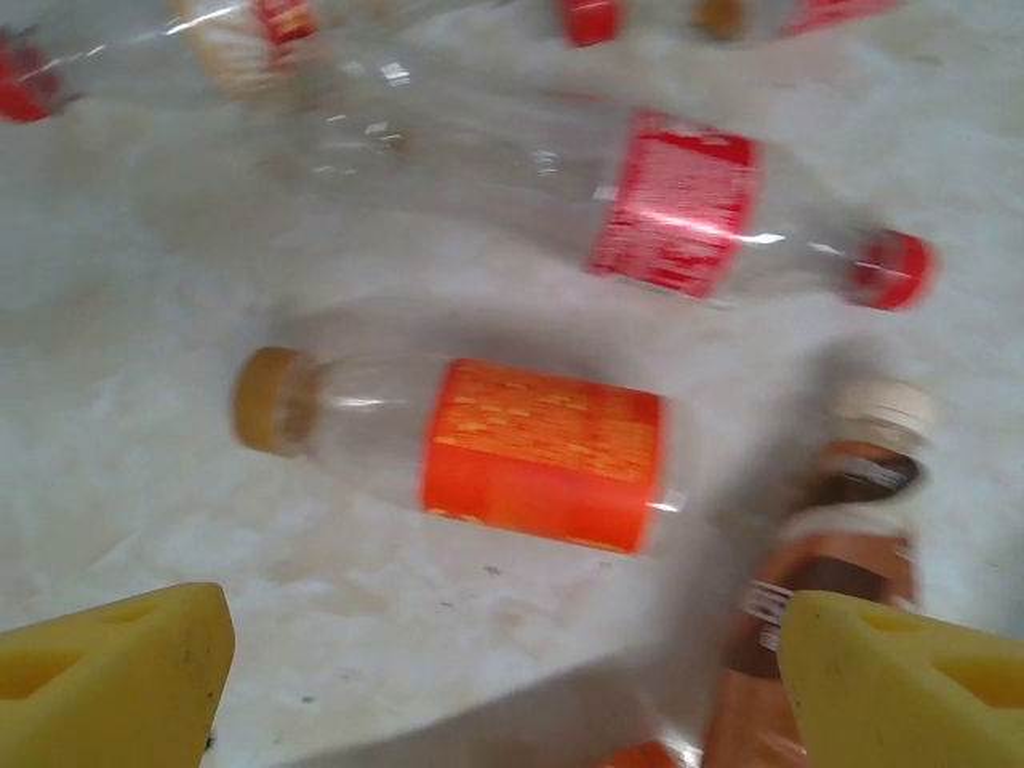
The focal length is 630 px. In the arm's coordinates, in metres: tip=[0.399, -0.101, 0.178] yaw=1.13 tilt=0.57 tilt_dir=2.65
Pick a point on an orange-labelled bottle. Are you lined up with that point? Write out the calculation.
Orange-labelled bottle: at (535, 453)
Spot straight below the gripper: (493, 531)
Error right in the picture ~ 0.013 m
Error up in the picture ~ 0.026 m
Picture right, in the arm's axes = (cos(yaw), sin(yaw)) = (cos(1.13), sin(1.13)) = (0.427, 0.904)
Picture up, in the arm's axes = (-sin(yaw), cos(yaw)) = (-0.904, 0.427)
Move = error right * picture right + error up * picture up = 0.013 * (0.427, 0.904) + 0.026 * (-0.904, 0.427) = (-0.018, 0.023) m
Target = tip + move = (0.399, -0.101) + (-0.018, 0.023) = (0.381, -0.078) m
Length of the move = sqrt((-0.018)**2 + 0.023**2) = 0.029 m
Lined up (within 0.02 m)? 0.029 >= 0.02, so no
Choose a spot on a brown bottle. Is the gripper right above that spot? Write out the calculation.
Brown bottle: at (831, 543)
Spot straight below the gripper: (493, 531)
Error right in the picture ~ 0.117 m
Error up in the picture ~ -0.004 m
Picture right, in the arm's axes = (cos(yaw), sin(yaw)) = (cos(1.13), sin(1.13)) = (0.427, 0.904)
Picture up, in the arm's axes = (-sin(yaw), cos(yaw)) = (-0.904, 0.427)
Move = error right * picture right + error up * picture up = 0.117 * (0.427, 0.904) + (-0.004) * (-0.904, 0.427) = (0.054, 0.104) m
Target = tip + move = (0.399, -0.101) + (0.054, 0.104) = (0.453, 0.003) m
Length of the move = sqrt(0.054**2 + 0.104**2) = 0.117 m
Lined up (within 0.02 m)? 0.117 >= 0.02, so no
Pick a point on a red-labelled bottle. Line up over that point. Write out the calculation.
Red-labelled bottle: at (672, 200)
Spot straight below the gripper: (493, 531)
Error right in the picture ~ 0.058 m
Error up in the picture ~ 0.110 m
Picture right, in the arm's axes = (cos(yaw), sin(yaw)) = (cos(1.13), sin(1.13)) = (0.427, 0.904)
Picture up, in the arm's axes = (-sin(yaw), cos(yaw)) = (-0.904, 0.427)
Move = error right * picture right + error up * picture up = 0.058 * (0.427, 0.904) + 0.110 * (-0.904, 0.427) = (-0.075, 0.099) m
Target = tip + move = (0.399, -0.101) + (-0.075, 0.099) = (0.324, -0.002) m
Length of the move = sqrt((-0.075)**2 + 0.099**2) = 0.124 m
Lined up before moving (within 0.02 m)? 0.124 >= 0.02, so no
